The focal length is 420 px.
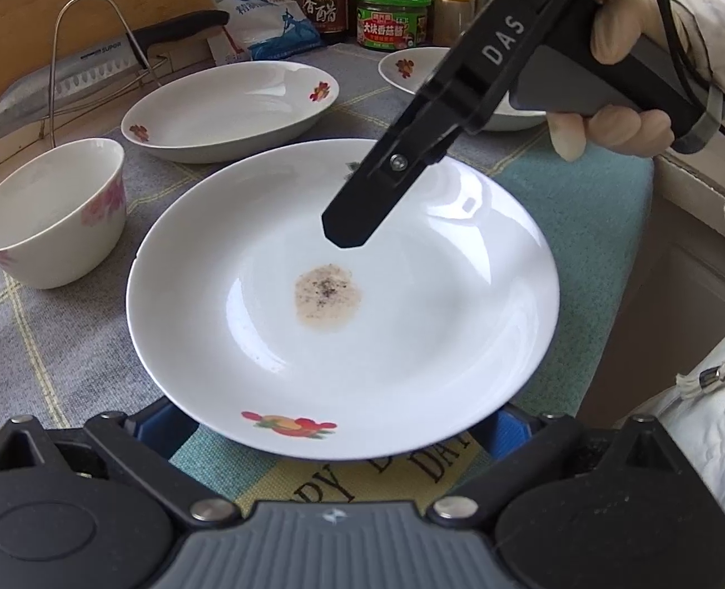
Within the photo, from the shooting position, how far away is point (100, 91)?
33.4 cm

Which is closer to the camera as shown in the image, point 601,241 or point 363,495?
point 363,495

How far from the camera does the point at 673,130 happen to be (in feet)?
0.488

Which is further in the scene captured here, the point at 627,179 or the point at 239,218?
the point at 627,179

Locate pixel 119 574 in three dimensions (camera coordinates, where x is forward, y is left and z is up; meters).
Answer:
(0.040, 0.033, -0.039)

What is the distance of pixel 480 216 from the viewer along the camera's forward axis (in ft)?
0.629

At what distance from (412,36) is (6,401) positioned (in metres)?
0.573

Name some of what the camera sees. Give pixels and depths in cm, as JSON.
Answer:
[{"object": "plate", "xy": [395, 350], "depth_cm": 16.9}, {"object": "big knife", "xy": [78, 66], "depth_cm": 29.3}, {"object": "wooden board", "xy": [33, 0], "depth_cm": 23.0}]

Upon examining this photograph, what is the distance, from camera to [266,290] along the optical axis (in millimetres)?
184

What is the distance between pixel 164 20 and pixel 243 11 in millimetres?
102

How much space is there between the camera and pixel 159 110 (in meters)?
0.318

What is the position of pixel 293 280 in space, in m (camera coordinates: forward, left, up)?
(0.189, 0.032, 0.006)

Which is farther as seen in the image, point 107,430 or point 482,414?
point 482,414

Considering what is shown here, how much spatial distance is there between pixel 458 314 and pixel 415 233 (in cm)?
5.4

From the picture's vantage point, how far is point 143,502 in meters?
0.057

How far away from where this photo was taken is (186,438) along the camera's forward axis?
0.396ft

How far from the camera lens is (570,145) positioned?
0.549 feet

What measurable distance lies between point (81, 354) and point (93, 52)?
32.6cm
